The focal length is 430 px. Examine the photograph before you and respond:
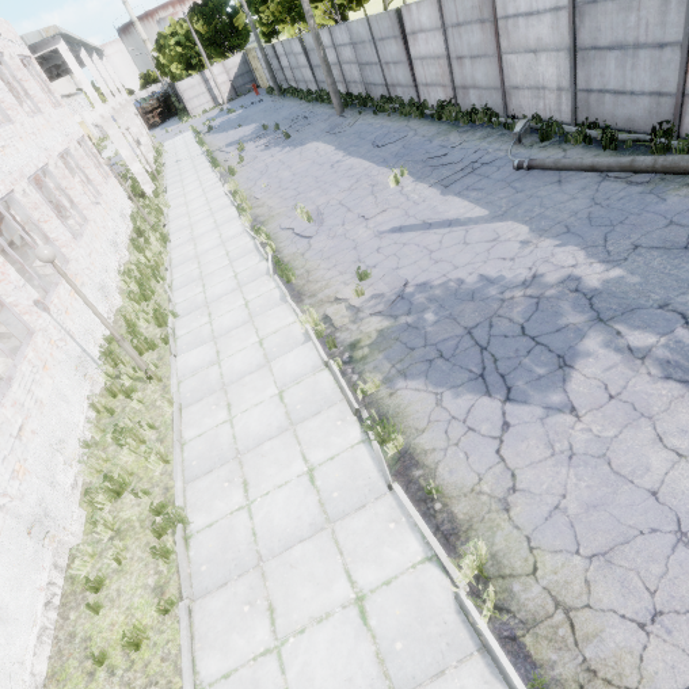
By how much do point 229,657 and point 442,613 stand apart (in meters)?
2.44

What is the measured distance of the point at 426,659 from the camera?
4121mm

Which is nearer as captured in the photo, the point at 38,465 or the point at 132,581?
the point at 132,581

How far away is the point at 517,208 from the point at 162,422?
29.6ft

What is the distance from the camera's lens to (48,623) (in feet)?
18.9

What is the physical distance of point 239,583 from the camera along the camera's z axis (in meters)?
5.38

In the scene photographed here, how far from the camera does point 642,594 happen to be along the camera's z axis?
394cm

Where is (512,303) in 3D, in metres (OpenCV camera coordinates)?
(2.94, -0.71, 7.65)

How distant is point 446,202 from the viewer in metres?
11.6

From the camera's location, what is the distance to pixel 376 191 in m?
13.9

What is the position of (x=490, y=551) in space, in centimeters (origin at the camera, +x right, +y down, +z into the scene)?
(159, 227, 467)

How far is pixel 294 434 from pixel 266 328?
343 centimetres

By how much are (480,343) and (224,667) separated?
5620 millimetres

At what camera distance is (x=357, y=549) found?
205 inches

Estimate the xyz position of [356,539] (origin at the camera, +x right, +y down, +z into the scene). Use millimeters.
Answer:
(142, 2421, 5309)

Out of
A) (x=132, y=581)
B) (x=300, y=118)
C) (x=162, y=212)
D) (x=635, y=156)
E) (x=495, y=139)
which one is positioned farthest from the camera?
(x=300, y=118)

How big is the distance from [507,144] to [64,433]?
13.7m

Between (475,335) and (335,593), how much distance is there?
14.8ft

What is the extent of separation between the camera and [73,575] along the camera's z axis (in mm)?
6387

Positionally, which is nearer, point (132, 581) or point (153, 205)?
point (132, 581)

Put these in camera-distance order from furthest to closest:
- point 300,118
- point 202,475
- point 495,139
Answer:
point 300,118
point 495,139
point 202,475

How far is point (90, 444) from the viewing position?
28.8 feet
